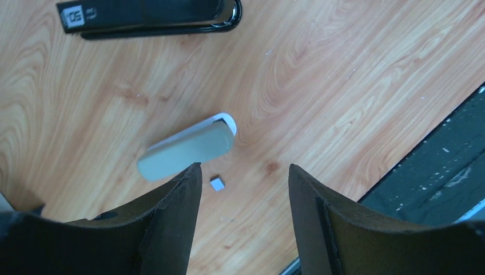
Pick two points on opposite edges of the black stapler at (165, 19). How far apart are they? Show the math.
True size ≈ 14.8 cm
Edges: (61, 19), (239, 19)
Apparent size = 239 - 61 = 178 px
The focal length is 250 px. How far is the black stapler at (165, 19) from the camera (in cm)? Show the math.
Depth = focal length × true size / apparent size = 250 × 14.8 / 178 = 20.8 cm
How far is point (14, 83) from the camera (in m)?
0.251
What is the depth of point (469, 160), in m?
0.283
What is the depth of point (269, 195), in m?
0.302
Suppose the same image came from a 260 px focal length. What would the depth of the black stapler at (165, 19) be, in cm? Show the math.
Depth = focal length × true size / apparent size = 260 × 14.8 / 178 = 21.6 cm
